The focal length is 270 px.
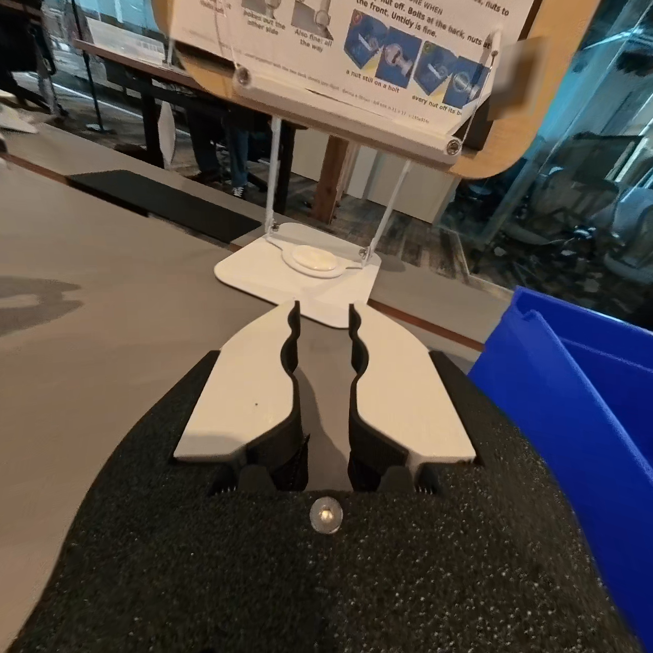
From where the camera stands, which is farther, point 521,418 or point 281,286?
point 281,286

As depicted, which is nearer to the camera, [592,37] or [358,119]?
[358,119]

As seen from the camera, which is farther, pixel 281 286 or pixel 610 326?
pixel 281 286

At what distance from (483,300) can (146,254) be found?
17.87 inches

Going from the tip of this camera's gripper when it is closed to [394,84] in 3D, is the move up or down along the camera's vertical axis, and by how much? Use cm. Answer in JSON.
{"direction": "up", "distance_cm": 20.2}

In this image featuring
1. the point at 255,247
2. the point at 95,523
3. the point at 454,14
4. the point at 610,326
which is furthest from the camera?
the point at 255,247

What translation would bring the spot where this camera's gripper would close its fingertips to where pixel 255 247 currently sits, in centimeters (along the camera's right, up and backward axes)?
(-9.1, 9.1, -21.0)

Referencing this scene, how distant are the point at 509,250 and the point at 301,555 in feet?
10.351

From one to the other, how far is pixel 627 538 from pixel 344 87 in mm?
331

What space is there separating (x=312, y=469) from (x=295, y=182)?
11.990 feet

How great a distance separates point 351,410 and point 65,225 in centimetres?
38.1

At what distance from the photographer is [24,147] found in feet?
1.362

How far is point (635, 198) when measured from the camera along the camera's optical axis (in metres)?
2.510

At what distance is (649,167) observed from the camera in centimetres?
331.5

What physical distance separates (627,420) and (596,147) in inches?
159.26

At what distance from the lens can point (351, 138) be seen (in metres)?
0.255

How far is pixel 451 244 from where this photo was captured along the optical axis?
2.993 m

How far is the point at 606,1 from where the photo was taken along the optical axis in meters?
2.484

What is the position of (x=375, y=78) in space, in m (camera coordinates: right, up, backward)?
(0.043, 0.217, -0.240)

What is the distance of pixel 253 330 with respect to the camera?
103 mm

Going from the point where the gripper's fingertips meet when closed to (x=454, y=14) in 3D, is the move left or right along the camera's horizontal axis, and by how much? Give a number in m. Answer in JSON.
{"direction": "right", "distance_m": 0.105}

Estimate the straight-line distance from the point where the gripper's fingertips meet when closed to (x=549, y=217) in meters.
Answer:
3.369

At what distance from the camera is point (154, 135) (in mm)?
1956

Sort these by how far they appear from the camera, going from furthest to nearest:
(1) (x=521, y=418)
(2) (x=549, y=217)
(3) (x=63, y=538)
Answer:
(2) (x=549, y=217) > (1) (x=521, y=418) > (3) (x=63, y=538)

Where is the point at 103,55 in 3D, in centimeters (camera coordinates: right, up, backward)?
(-116.4, 141.7, -143.1)

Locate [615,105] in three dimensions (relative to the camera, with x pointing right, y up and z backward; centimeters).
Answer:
(310.9, 237.7, -295.2)

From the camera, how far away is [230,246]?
0.353 m
